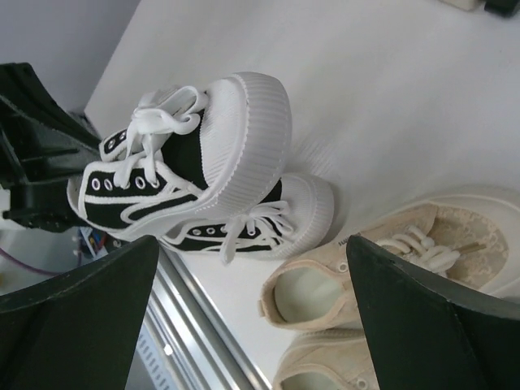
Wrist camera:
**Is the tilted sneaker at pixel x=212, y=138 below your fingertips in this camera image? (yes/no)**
no

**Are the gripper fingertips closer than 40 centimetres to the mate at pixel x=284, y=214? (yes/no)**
yes

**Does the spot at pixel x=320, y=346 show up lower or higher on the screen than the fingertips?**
lower

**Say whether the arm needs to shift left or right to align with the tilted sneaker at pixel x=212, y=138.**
left

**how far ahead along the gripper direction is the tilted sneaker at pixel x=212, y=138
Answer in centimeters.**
6.4 centimetres

